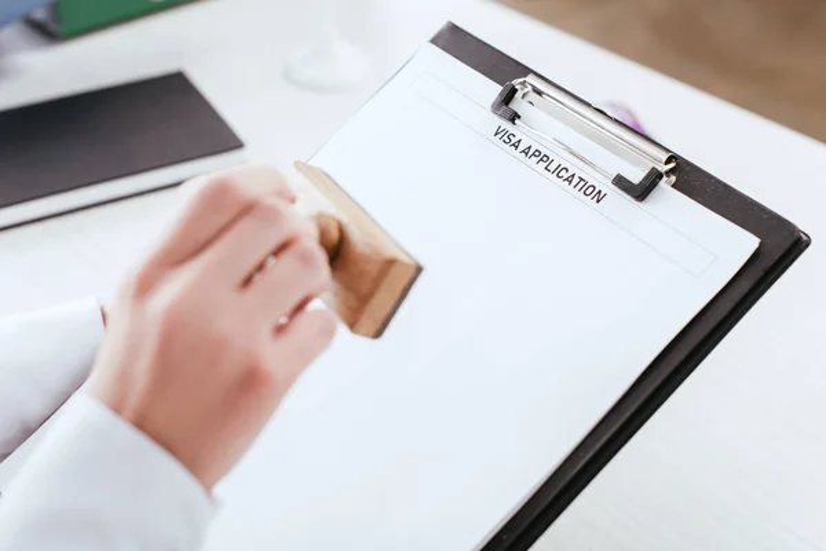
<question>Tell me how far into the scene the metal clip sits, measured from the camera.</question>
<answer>0.73 meters.</answer>
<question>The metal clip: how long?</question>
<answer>0.10 meters.</answer>
